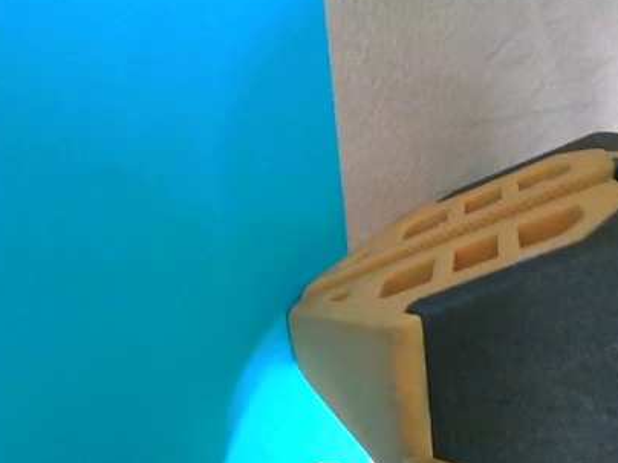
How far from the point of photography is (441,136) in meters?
0.127

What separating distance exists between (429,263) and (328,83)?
0.038m

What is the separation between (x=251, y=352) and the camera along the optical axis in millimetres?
113

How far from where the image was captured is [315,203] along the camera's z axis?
0.114 m

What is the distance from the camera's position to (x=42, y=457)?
0.095 meters

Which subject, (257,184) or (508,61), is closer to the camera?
(257,184)

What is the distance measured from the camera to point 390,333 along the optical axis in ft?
0.269

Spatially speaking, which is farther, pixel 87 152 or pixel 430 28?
pixel 430 28

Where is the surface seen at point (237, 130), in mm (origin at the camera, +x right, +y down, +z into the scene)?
(-12, -17, 102)

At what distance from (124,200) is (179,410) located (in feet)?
0.128

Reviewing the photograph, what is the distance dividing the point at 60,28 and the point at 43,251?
0.031 meters

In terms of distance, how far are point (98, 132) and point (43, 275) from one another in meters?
0.022

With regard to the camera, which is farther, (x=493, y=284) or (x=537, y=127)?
(x=537, y=127)

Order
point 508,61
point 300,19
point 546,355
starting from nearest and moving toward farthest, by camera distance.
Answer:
1. point 546,355
2. point 300,19
3. point 508,61

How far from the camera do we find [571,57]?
0.145 metres

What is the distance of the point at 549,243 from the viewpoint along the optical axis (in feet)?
0.256

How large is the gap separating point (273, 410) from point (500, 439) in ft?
0.166

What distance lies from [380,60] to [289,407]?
0.071 meters

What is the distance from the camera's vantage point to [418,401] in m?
0.084

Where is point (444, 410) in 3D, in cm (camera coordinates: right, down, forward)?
(2.0, 2.6, 8.4)

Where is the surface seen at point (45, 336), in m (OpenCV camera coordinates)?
(-0.039, 0.016, 0.092)

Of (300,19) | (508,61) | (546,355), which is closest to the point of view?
(546,355)

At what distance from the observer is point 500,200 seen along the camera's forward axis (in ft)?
0.340
